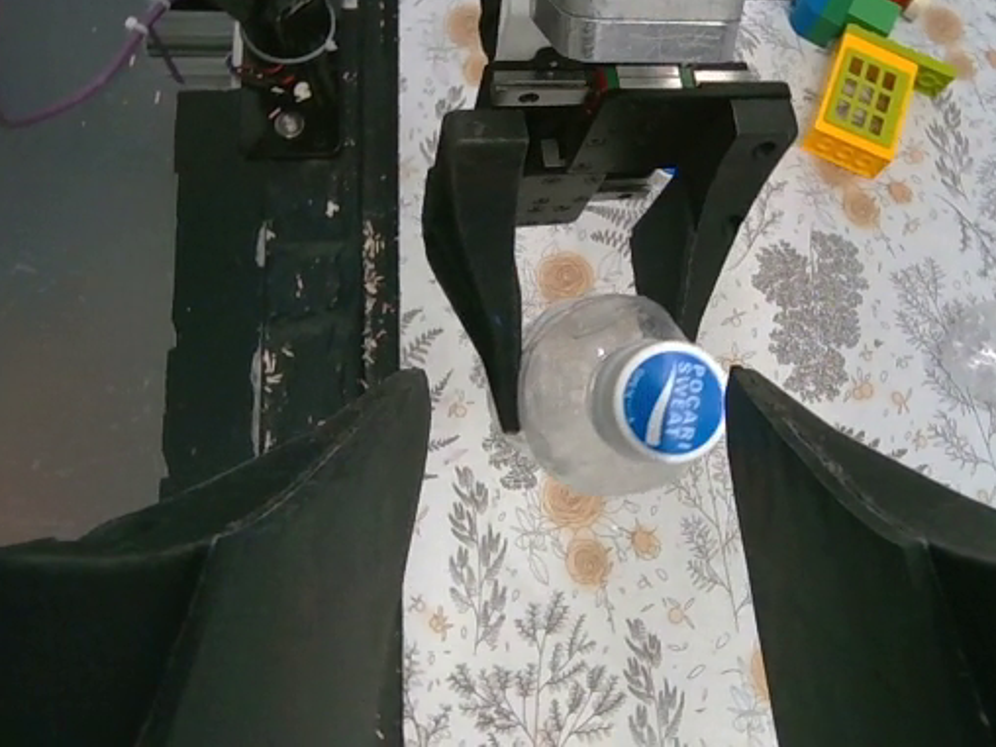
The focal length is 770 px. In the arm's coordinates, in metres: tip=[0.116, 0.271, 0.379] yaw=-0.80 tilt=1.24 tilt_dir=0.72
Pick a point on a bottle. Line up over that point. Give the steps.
Bottle: at (620, 398)
Spot straight below the gripper: (496, 515)
Offset right in the image ~ 0.016 m
Offset up in the image ~ 0.005 m
Image right, in the arm's axes = (cos(yaw), sin(yaw)) = (cos(-0.80), sin(-0.80)) = (0.697, -0.717)
Image up, in the arm's axes = (-sin(yaw), cos(yaw)) = (0.717, 0.697)
Move = offset right * image right + offset up * image up = 0.016 * (0.697, -0.717) + 0.005 * (0.717, 0.697) = (0.015, -0.008) m
New position = tip + move = (0.116, 0.271) + (0.015, -0.008) = (0.131, 0.263) m
Distance to move = sqrt(0.015**2 + (-0.008)**2) = 0.017 m
Lined up before the move (within 0.02 m)? 0.017 < 0.02, so yes
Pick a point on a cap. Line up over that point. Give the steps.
Cap: at (669, 385)
Spot straight below the gripper: (496, 515)
Offset right in the image ~ 0.025 m
Offset up in the image ~ 0.007 m
Image right, in the arm's axes = (cos(yaw), sin(yaw)) = (cos(-0.80), sin(-0.80)) = (0.697, -0.717)
Image up, in the arm's axes = (-sin(yaw), cos(yaw)) = (0.717, 0.697)
Move = offset right * image right + offset up * image up = 0.025 * (0.697, -0.717) + 0.007 * (0.717, 0.697) = (0.022, -0.013) m
New position = tip + move = (0.116, 0.271) + (0.022, -0.013) = (0.138, 0.258) m
Distance to move = sqrt(0.022**2 + (-0.013)**2) = 0.026 m
Lined up before the move (within 0.02 m)? 0.026 >= 0.02, so no
